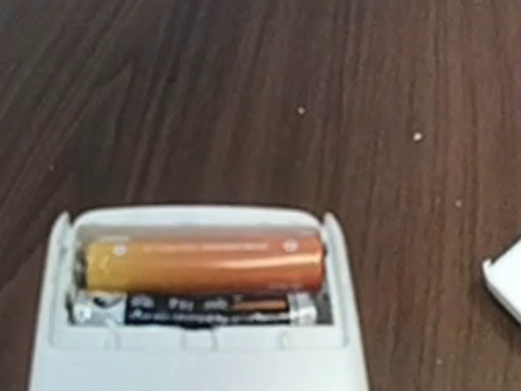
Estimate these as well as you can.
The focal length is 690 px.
In real life, the orange battery near <191, 261> is about forty-two millimetres long.
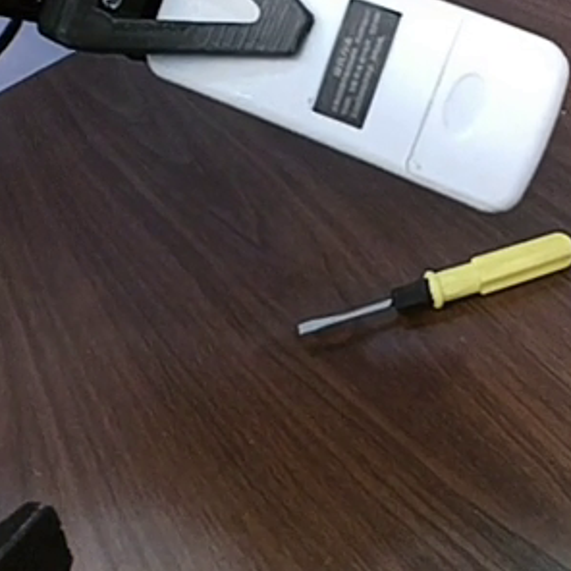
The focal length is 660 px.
In real life, the dark label near <367, 31> is about thirty-six millimetres long.
